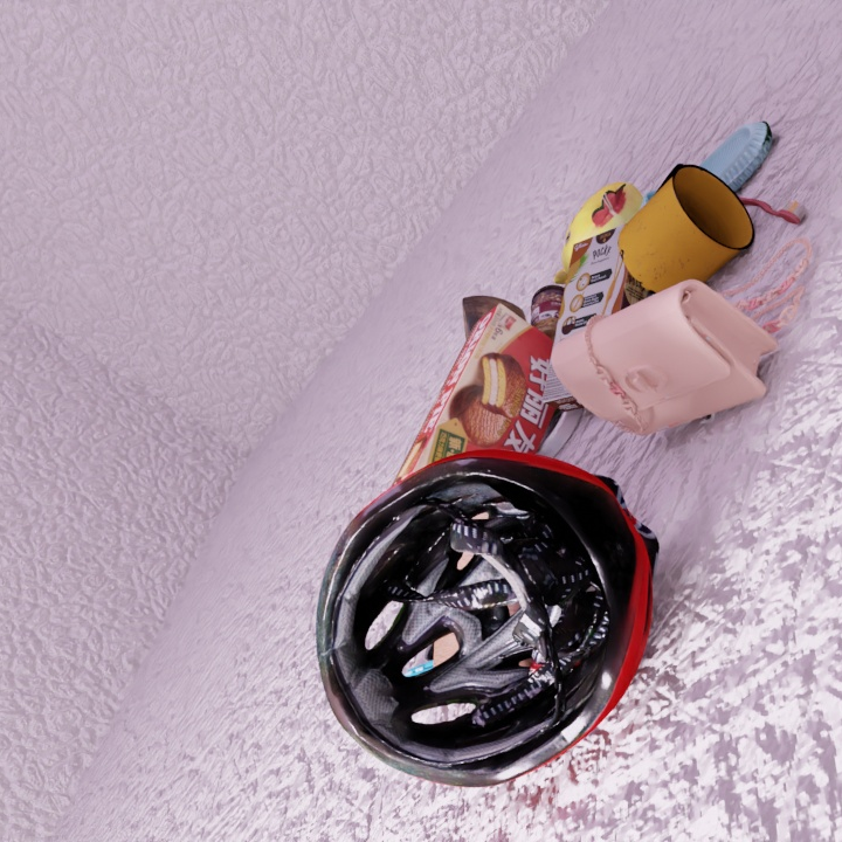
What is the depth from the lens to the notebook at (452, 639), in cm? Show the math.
Edges: (481, 513), (447, 660)
True size across the line of sight ≈ 13.3 cm
Size in pixels = √((481 − 447)² + (660 − 513)²) = 151 px
Focal length ≈ 1070 px
Distance = focal length × true size / size in pixels = 1070 × 13.3 / 151 = 94.2 cm
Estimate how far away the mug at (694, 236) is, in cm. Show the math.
Edges: (730, 187), (639, 283)
True size across the line of sight ≈ 12.9 cm
Size in pixels = √((730 − 639)² + (283 − 187)²) = 132 px
Distance = focal length × true size / size in pixels = 1070 × 12.9 / 132 = 104.6 cm
